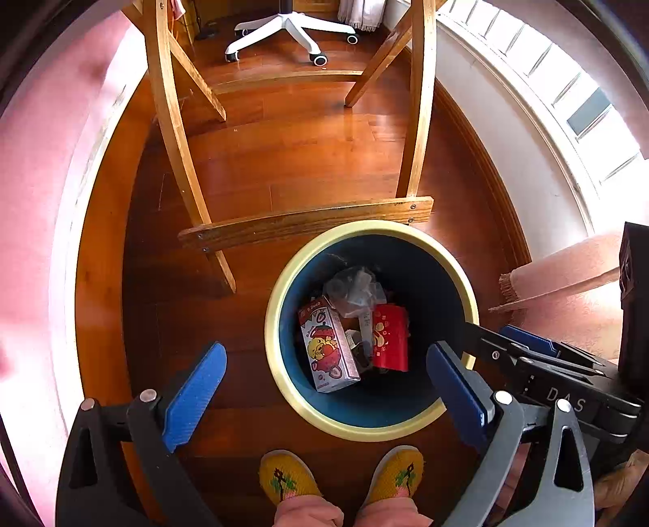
Question: Can you tell how far the slippers near <288, 478> is from the camera?
Answer: 34.7cm

Question: Based on this photo, what's the distance between the red packet near <390, 339> and the slippers near <288, 478>?
Answer: 33.4cm

Question: From the camera's point of view, is point <380, 203> or the floor near <292, 162> farther away?
Answer: The floor near <292, 162>

Question: In this picture, how far from the camera is the red packet near <390, 339>?
Answer: 32.9cm

Question: What's the camera depth reading for the pink-and-white carton near <331, 349>?
Answer: 31.4cm

Question: How far away from the viewer does the bin near <454, 276> sit?
Answer: 26.0cm

Question: Let me know the depth of point <425, 84>.
Answer: 23.6cm

